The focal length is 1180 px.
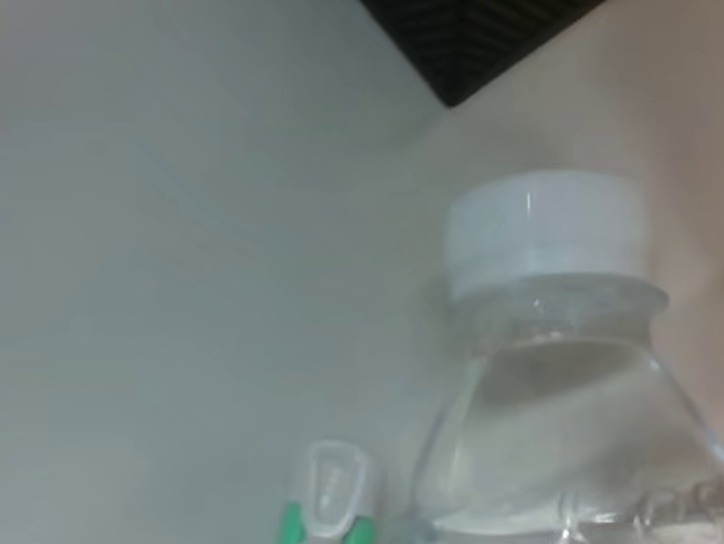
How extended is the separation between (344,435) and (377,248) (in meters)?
0.04

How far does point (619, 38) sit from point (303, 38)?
61 mm

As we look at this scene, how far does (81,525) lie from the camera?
20.8cm

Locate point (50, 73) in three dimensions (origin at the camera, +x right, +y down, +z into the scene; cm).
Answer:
(-6.2, -3.9, 23.4)

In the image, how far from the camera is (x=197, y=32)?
9.29 inches

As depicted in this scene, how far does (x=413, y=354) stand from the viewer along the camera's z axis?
21.7 cm

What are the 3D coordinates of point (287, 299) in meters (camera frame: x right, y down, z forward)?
(-0.014, 0.005, 0.220)

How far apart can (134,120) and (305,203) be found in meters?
0.04

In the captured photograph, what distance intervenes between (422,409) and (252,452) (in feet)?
0.10

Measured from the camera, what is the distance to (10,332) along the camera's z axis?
218 mm

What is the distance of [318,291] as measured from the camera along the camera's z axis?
0.722ft

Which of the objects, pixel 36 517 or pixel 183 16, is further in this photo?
pixel 183 16

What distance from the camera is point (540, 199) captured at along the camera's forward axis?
0.19 meters

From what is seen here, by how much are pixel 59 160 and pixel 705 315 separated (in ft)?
0.41

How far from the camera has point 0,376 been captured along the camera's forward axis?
8.49 inches

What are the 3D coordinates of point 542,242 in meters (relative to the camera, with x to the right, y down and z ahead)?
(0.028, -0.005, 0.189)

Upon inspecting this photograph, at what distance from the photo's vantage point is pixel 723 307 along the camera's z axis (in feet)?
0.72

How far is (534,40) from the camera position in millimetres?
229

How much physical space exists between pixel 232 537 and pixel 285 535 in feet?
0.04
